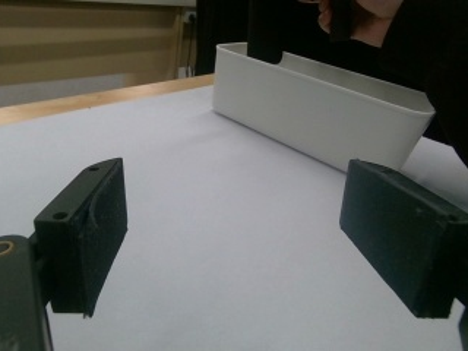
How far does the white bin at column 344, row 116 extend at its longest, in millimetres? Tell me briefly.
I'd put the white bin at column 344, row 116 at 257 mm.
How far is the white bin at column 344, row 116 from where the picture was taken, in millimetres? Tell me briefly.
Depth: 352 mm.
